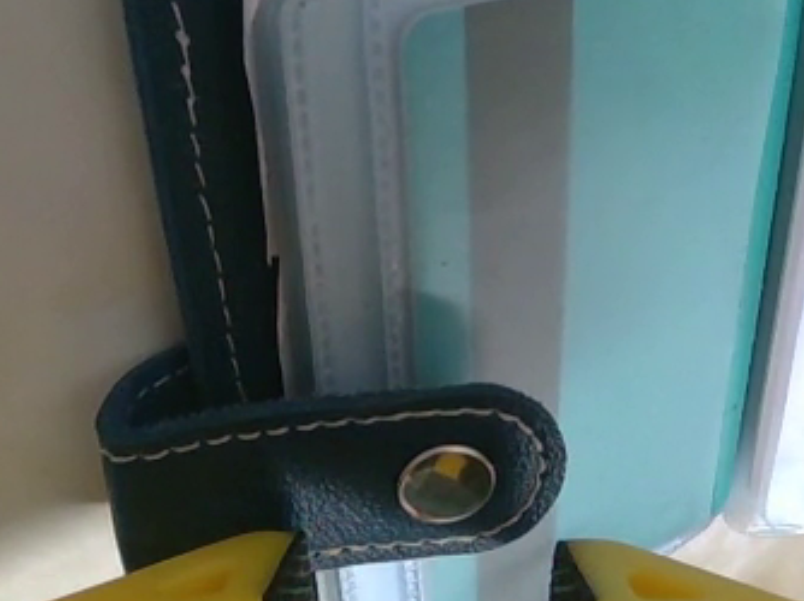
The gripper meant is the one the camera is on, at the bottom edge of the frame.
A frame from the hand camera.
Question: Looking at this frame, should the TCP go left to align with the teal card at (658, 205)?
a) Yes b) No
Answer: b) No

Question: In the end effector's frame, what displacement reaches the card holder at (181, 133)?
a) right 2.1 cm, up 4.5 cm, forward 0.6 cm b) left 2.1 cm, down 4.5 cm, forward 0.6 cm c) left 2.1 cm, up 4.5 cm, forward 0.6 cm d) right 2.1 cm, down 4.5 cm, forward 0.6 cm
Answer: c) left 2.1 cm, up 4.5 cm, forward 0.6 cm

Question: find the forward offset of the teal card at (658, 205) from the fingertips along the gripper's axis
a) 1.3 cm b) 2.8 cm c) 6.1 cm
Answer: b) 2.8 cm

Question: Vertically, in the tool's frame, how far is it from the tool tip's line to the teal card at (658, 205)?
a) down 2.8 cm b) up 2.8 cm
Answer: b) up 2.8 cm

